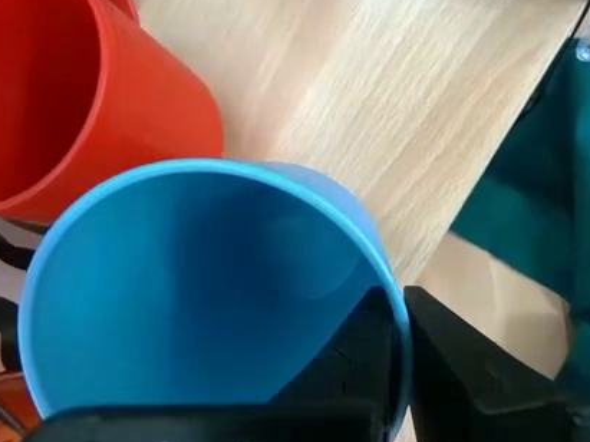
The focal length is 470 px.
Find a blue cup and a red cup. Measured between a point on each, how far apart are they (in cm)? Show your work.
Blue cup: pixel (208, 264), depth ≈ 14.2 cm
Red cup: pixel (42, 98), depth ≈ 18.4 cm
Difference in the image plane ≈ 10.2 cm
Depth difference = 18.4 - 14.2 = 4.2 cm
Total distance = √(difference in the image plane² + depth difference²) = √(10.2² + 4.2²) = 11.0 cm
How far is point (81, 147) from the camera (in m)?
0.136
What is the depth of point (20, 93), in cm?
17.9
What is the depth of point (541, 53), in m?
0.203
